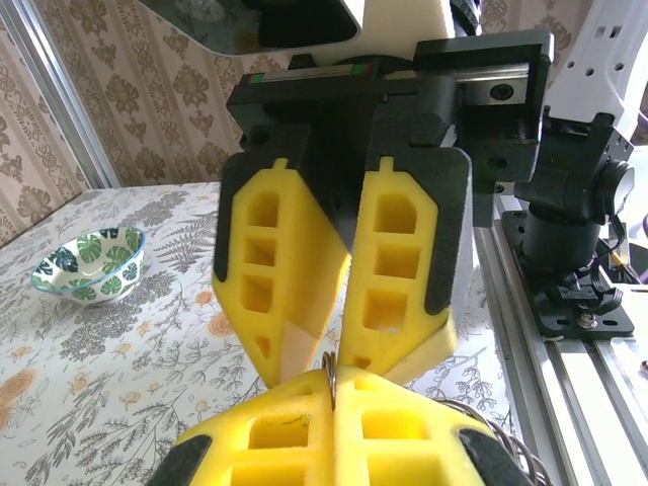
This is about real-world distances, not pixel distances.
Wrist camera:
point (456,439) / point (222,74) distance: 701 mm.
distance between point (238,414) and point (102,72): 809 mm.
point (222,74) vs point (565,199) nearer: Point (565,199).
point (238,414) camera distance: 71 mm.
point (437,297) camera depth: 91 mm.
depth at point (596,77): 296 mm.
